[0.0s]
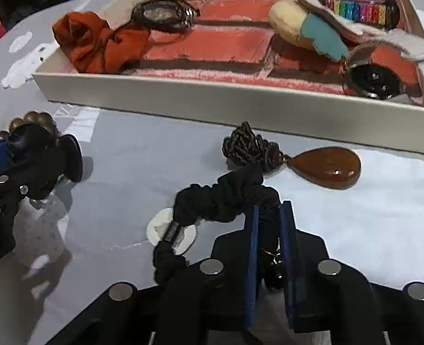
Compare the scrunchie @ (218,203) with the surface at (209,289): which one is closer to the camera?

The surface at (209,289)

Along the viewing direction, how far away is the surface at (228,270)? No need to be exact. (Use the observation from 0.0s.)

8 cm

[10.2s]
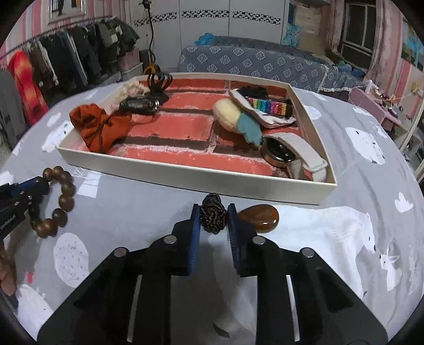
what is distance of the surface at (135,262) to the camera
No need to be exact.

7 cm

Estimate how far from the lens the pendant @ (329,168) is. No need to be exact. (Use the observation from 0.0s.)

14 cm

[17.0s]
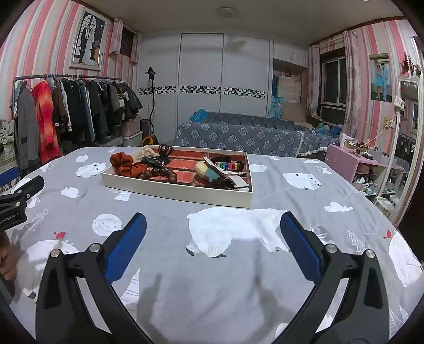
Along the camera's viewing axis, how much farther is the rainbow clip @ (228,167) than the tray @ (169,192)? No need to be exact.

11 cm

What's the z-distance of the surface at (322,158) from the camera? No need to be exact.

156 cm

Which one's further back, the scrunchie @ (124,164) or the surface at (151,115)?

The surface at (151,115)

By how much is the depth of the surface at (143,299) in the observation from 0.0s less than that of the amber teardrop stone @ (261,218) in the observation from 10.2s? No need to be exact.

5 cm

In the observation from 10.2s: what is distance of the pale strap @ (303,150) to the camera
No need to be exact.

13 cm

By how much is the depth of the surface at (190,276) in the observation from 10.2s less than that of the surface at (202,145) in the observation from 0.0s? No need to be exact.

8 cm

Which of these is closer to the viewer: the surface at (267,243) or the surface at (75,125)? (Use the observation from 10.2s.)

The surface at (267,243)

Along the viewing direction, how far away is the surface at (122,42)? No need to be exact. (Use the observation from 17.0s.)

214 cm

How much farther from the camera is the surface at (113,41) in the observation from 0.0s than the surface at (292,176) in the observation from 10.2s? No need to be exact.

8 cm

